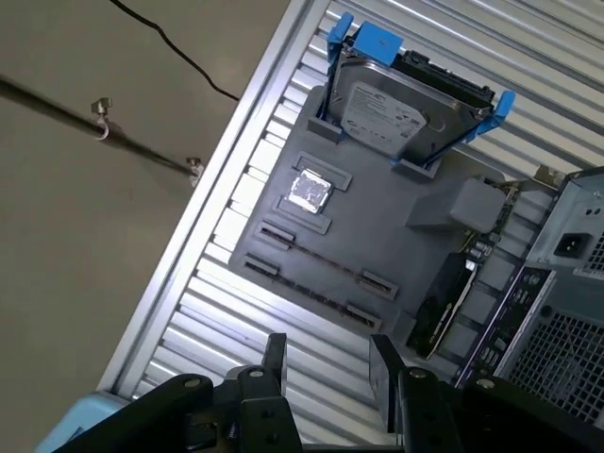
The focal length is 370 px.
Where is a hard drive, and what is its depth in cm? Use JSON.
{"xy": [410, 108], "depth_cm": 25.5}
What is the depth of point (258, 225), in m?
0.37
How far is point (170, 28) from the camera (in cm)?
116.7
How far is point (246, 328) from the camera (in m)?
0.38
